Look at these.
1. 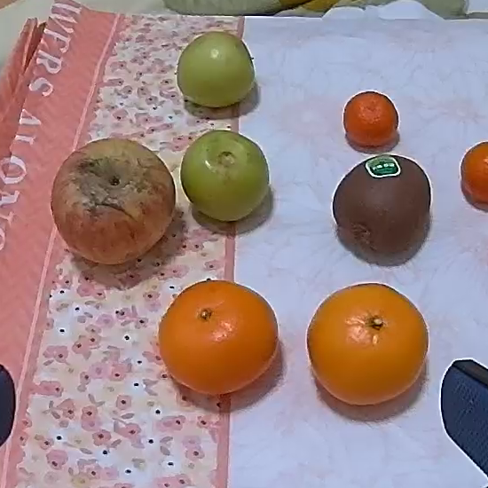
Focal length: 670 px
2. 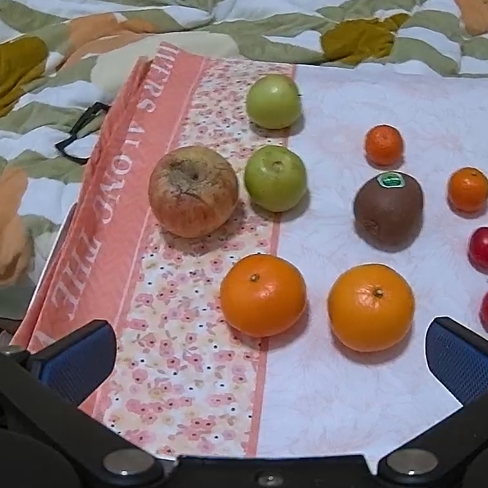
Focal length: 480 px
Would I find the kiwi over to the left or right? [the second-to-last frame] Right
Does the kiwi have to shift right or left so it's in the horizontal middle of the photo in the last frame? Left
